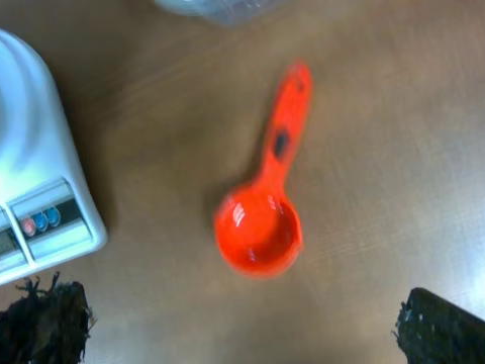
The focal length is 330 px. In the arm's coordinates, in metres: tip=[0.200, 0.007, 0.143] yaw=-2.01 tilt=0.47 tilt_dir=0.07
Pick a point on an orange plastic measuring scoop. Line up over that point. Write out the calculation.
Orange plastic measuring scoop: at (257, 228)
Going straight down, the gripper lands at: (300, 225)
Offset right in the image ≈ -0.032 m
Offset up in the image ≈ -0.004 m
Image right, in the arm's axes = (cos(yaw), sin(yaw)) = (cos(-2.01), sin(-2.01)) = (-0.425, -0.905)
Image up, in the arm's axes = (-sin(yaw), cos(yaw)) = (0.905, -0.425)
Move = offset right × image right + offset up × image up = -0.032 × (-0.425, -0.905) + (-0.004) × (0.905, -0.425) = (0.010, 0.031) m
New position = tip + move = (0.200, 0.007) + (0.010, 0.031) = (0.210, 0.038) m
Length of the move = √(0.010² + 0.031²) = 0.033 m
Lined up to begin with (within 0.02 m)? 0.033 ≥ 0.02, so no
